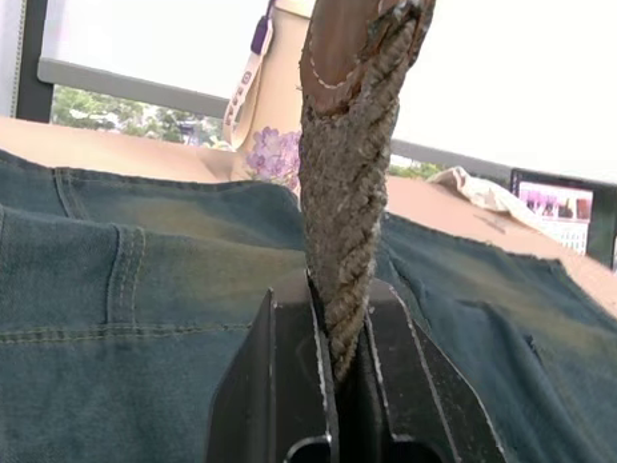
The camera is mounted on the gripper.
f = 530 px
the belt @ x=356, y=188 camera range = 0.068 meters
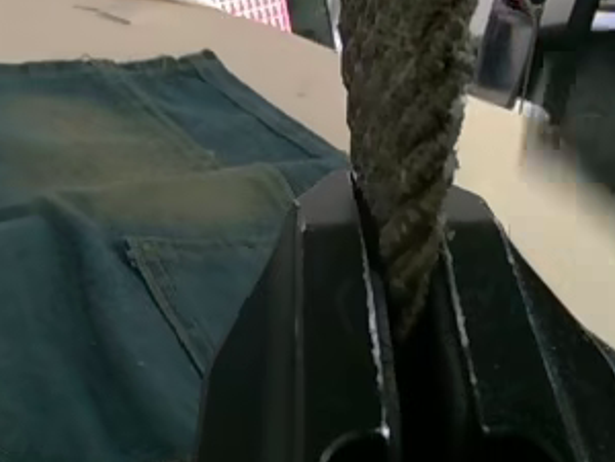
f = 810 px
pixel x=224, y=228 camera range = 0.347 meters
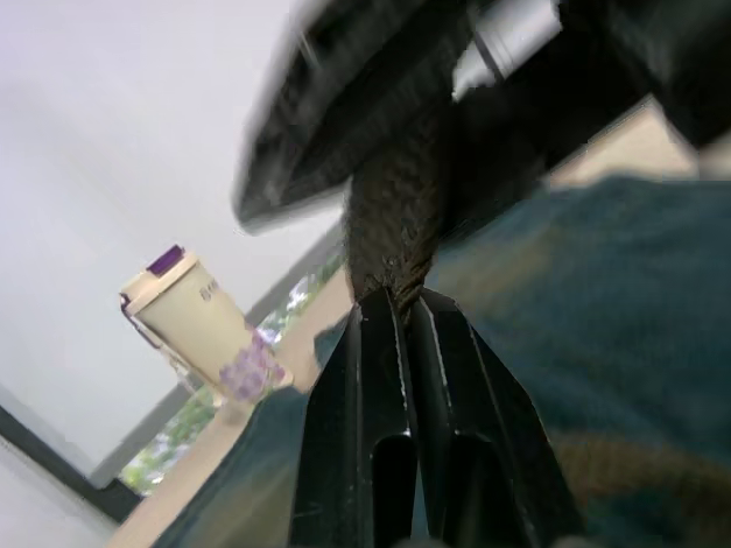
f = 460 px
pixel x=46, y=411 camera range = 0.616 meters
